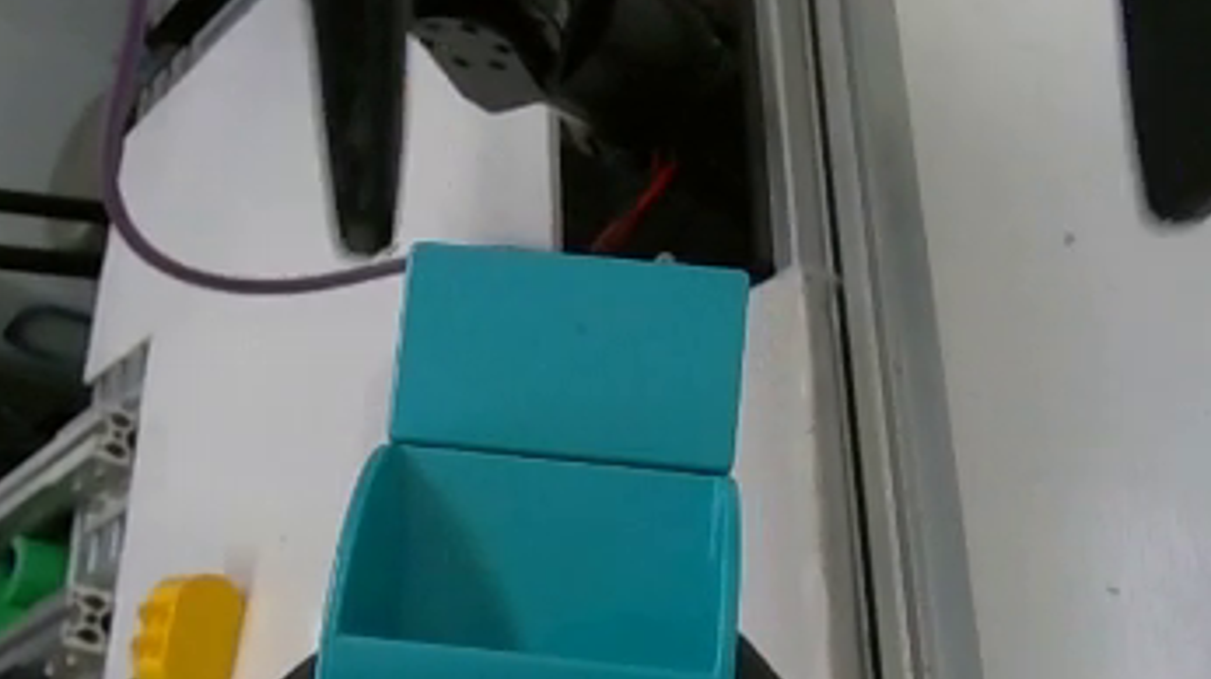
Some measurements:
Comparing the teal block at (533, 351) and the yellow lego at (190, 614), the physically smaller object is the teal block.
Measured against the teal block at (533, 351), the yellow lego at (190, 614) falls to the left in the image.
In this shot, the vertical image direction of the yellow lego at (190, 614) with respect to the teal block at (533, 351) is down.
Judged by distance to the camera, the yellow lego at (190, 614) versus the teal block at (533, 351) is farther.
